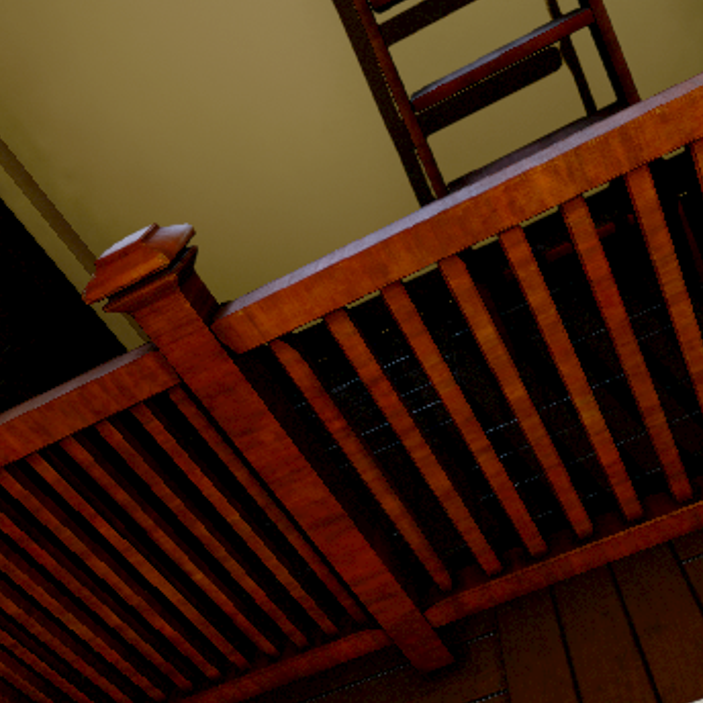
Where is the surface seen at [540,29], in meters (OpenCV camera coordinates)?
(0.58, -0.98, 1.93)

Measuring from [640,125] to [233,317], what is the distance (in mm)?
674

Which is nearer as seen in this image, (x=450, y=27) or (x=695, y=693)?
(x=695, y=693)

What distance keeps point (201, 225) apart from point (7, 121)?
79 cm

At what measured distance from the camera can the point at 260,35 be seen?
2.52 m

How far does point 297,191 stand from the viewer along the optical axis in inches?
110

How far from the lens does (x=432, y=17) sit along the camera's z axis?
243 centimetres

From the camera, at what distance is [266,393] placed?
116 cm

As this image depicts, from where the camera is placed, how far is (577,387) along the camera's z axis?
1.11 m

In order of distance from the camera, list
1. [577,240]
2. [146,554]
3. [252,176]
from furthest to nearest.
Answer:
[252,176] → [146,554] → [577,240]

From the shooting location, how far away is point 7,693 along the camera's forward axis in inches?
62.9

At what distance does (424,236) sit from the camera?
981mm

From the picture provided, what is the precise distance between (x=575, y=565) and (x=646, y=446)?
50cm

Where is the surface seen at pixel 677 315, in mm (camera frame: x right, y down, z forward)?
(551, -60, 1035)

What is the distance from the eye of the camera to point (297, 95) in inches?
103

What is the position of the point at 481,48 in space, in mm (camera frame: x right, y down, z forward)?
(507, -1164, 2466)

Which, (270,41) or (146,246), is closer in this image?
(146,246)

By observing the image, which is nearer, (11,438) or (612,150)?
(612,150)

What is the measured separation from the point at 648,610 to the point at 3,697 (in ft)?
4.70

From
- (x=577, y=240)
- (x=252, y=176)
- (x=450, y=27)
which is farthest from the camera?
(x=252, y=176)

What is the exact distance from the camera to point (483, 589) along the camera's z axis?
134cm

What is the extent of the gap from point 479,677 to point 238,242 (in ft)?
6.81

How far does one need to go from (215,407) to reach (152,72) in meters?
1.94
